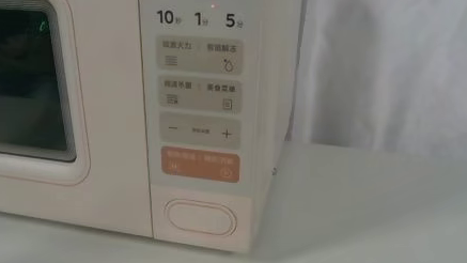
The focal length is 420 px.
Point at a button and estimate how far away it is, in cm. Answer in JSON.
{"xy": [191, 216], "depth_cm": 32.7}
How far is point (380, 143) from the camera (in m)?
0.62
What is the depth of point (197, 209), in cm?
32.2
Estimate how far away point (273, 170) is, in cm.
41.8
